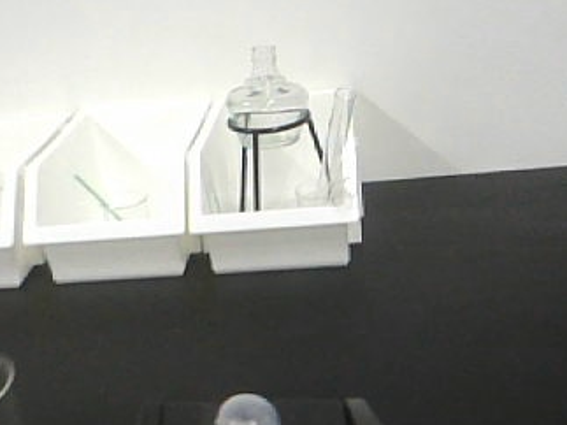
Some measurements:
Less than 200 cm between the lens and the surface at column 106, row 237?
yes
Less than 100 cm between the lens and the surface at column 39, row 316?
yes
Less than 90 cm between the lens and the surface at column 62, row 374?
yes
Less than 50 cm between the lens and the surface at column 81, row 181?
no
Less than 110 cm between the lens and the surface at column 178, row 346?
yes
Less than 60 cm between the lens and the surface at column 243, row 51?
no
